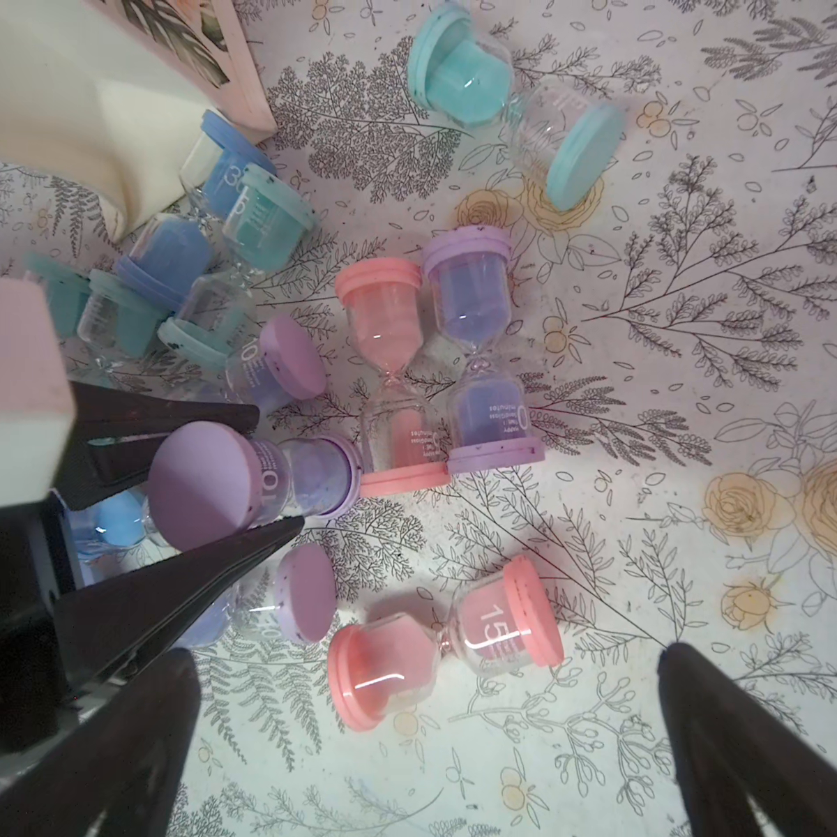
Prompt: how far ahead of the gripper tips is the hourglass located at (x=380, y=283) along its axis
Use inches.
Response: 6.4 in

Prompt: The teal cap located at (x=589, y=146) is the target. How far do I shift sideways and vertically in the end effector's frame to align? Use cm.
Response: right 6.8 cm and up 9.2 cm

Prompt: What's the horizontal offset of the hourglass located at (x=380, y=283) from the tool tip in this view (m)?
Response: left 0.023 m

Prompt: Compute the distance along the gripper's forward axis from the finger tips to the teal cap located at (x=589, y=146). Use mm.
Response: 164 mm

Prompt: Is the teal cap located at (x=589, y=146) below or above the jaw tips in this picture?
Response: above

